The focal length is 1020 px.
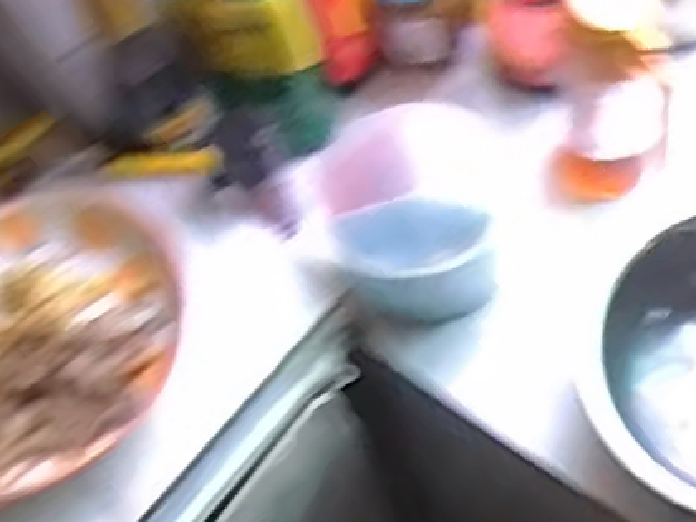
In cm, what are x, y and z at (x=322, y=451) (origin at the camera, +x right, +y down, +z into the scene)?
(-1.4, 13.0, 74.2)

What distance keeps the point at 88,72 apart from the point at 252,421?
27.2 cm

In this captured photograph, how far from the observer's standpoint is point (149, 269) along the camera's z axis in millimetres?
716

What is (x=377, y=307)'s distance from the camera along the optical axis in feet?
2.337

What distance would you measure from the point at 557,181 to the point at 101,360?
0.344m

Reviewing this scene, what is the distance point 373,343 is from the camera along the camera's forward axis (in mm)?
747

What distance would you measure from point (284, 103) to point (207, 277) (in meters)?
0.163

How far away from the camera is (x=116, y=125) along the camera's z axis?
2.570 ft

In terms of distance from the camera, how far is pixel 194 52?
73.2cm

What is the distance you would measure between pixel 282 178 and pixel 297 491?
0.223m

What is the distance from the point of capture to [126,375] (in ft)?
2.243

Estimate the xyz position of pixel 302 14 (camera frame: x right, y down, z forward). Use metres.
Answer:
(-0.030, -0.171, 0.714)

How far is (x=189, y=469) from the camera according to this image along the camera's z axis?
669 mm

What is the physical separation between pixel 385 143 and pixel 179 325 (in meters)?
0.178

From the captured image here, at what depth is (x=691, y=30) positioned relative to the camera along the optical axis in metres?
0.815

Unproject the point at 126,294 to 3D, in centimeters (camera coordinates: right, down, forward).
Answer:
(-14.0, 1.9, 71.8)

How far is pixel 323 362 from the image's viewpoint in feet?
2.369
